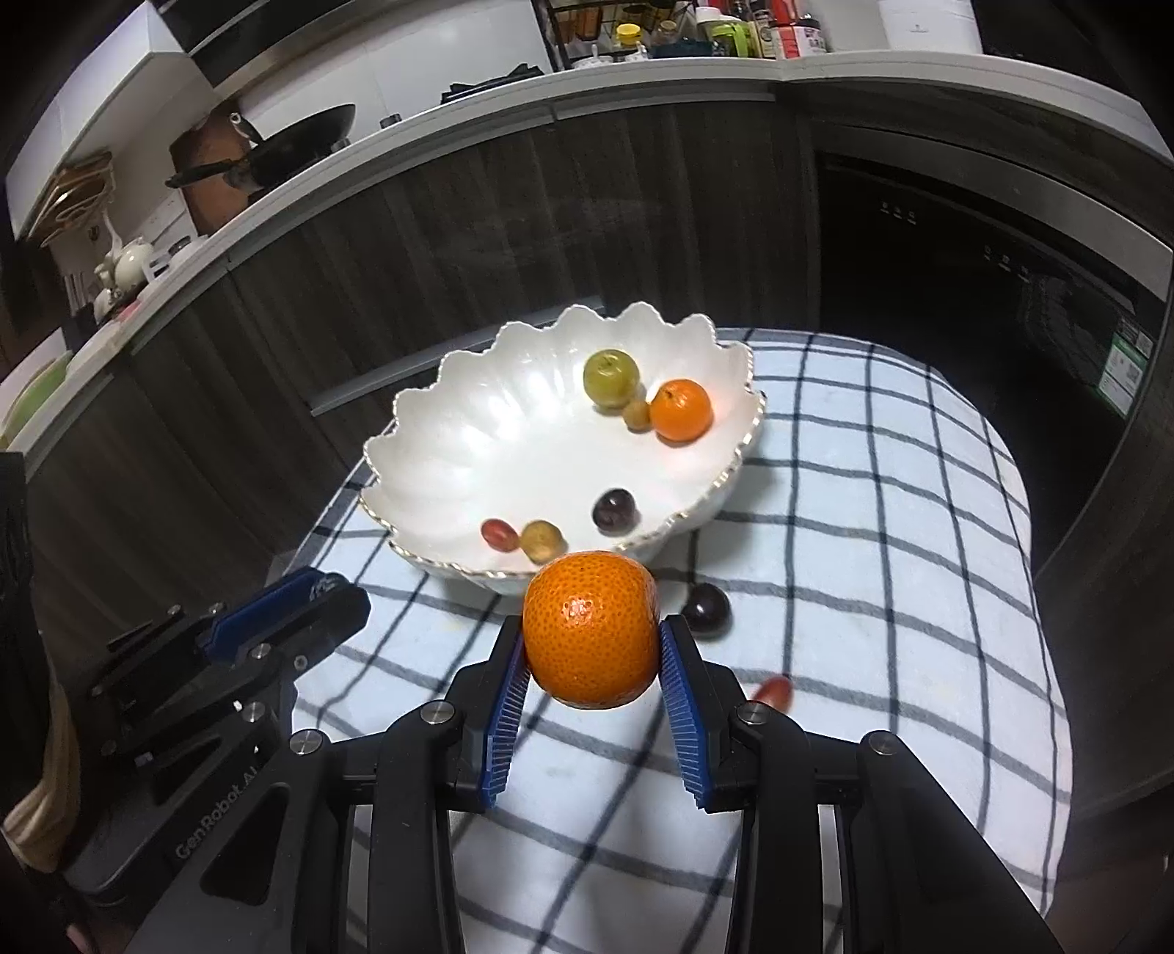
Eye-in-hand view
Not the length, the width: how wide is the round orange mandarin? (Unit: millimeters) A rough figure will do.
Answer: Maybe 34 mm.
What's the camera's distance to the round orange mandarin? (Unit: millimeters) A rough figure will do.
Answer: Somewhere near 103 mm.
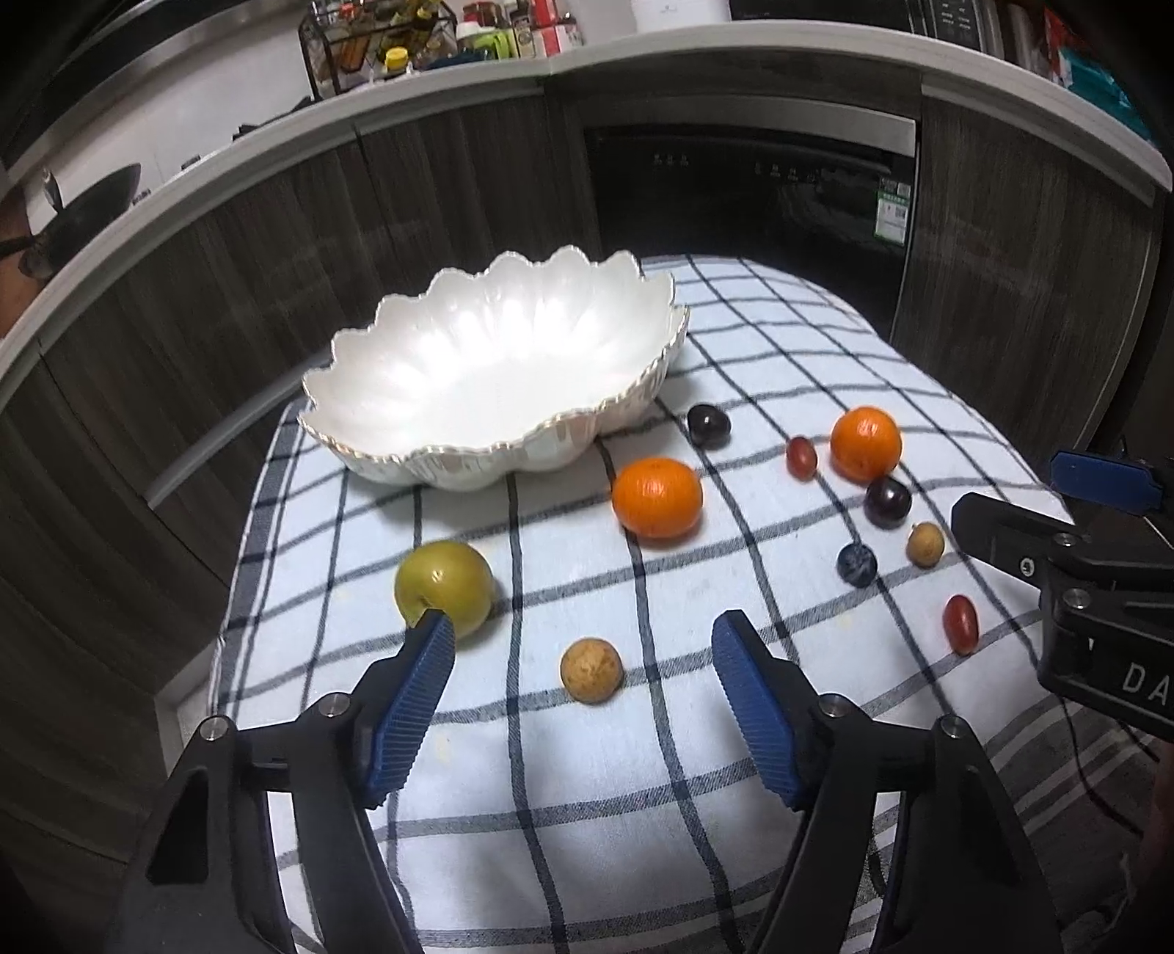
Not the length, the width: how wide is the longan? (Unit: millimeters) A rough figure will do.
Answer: Maybe 26 mm.
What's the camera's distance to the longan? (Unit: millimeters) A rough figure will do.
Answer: Somewhere near 172 mm.
